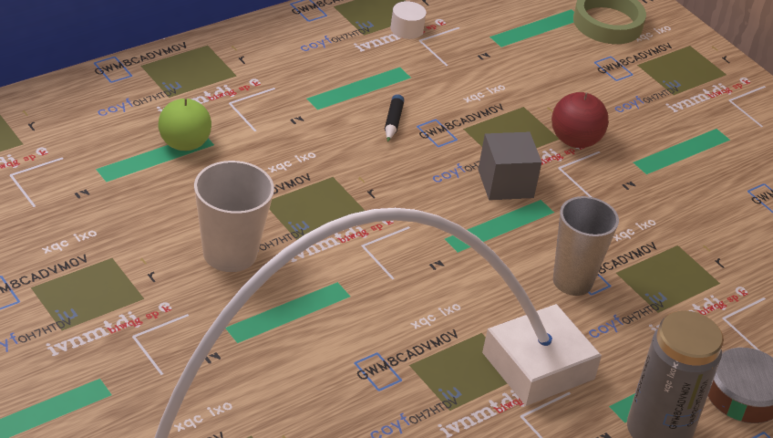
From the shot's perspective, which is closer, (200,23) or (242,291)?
(242,291)

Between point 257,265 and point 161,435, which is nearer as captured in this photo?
point 161,435

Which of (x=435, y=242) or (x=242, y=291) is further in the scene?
(x=435, y=242)

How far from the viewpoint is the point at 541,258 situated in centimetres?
189.8

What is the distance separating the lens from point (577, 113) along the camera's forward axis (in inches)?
79.27

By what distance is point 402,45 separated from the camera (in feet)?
7.15

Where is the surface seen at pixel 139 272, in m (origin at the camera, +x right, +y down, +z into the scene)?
(-0.272, 0.059, 1.810)

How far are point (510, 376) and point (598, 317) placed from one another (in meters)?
0.16

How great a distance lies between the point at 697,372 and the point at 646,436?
0.11 m

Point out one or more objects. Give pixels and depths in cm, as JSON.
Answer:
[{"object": "cube", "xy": [510, 165], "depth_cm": 193.3}]

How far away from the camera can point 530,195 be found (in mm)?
1973

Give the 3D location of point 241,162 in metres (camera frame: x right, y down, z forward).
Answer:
(-0.161, -0.062, 1.812)

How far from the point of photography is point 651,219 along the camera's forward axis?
1971 millimetres

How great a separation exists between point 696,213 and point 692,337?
40.0cm

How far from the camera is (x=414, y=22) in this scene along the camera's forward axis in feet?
7.14

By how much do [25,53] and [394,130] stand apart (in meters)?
0.48

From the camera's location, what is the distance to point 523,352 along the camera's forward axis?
1.73 metres

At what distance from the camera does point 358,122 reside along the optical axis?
6.718ft
